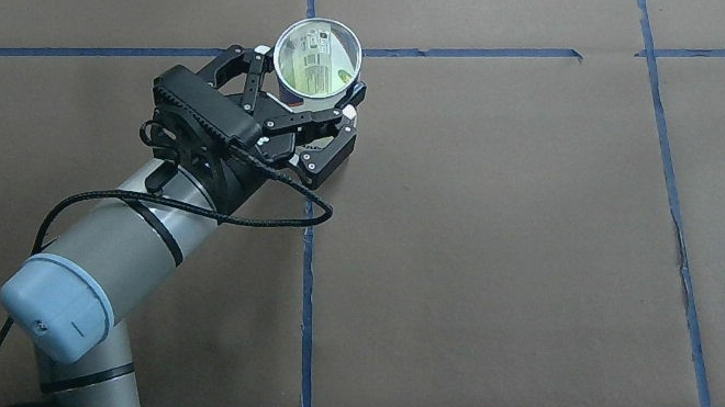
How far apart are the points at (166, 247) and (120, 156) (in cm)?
31.9
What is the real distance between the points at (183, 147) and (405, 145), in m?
0.352
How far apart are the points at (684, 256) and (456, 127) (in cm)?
27.7
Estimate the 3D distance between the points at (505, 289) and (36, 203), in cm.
50.7
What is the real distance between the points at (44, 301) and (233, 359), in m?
0.300
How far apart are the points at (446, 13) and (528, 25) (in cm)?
9.8
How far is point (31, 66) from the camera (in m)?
0.889
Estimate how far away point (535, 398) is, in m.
0.763
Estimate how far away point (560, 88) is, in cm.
88.6
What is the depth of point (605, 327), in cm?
79.0
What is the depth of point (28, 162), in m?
0.849
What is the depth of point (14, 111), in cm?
86.5
